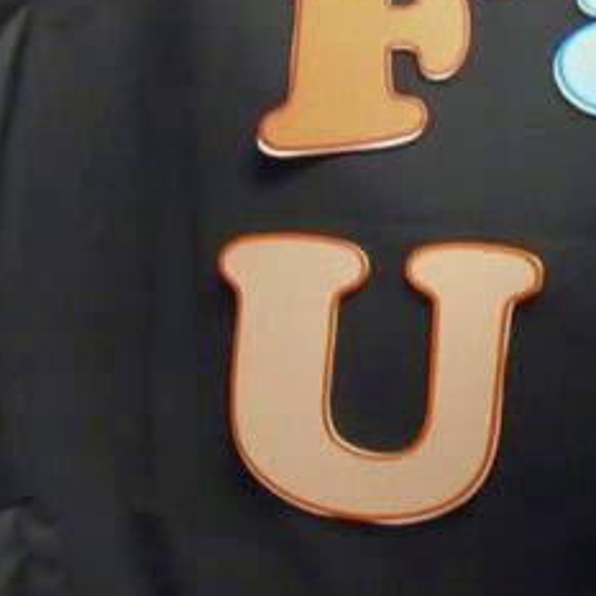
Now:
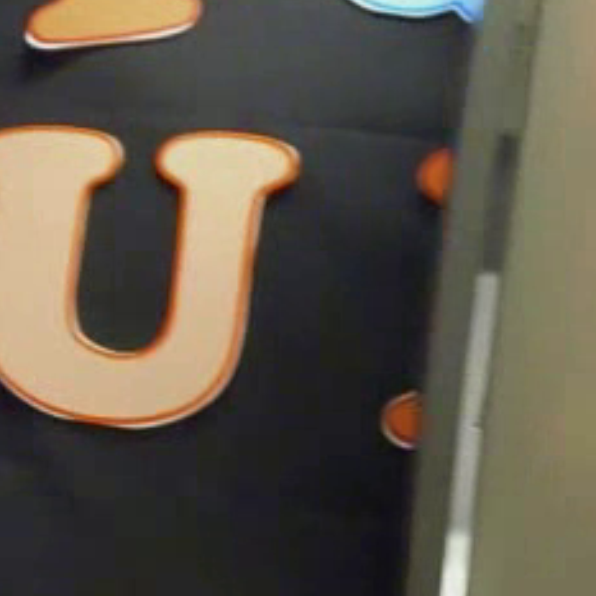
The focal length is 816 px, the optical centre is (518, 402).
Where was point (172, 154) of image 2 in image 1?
[420, 264]
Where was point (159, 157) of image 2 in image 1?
[407, 267]
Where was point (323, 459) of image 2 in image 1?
[572, 548]
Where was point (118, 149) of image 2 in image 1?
[365, 259]
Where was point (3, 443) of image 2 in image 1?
[251, 532]
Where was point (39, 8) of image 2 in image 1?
[266, 114]
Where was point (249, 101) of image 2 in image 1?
[487, 209]
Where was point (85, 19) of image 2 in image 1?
[314, 125]
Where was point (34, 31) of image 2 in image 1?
[265, 138]
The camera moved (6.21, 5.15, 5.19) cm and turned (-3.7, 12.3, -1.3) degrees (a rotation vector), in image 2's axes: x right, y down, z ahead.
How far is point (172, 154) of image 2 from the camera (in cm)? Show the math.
In image 1: (420, 264)
Lens distortion: too large to triangulate
Depth by eye: about 65.0 cm
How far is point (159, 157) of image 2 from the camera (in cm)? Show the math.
In image 1: (407, 267)
Lens distortion: too large to triangulate
Depth by eye: about 65.2 cm
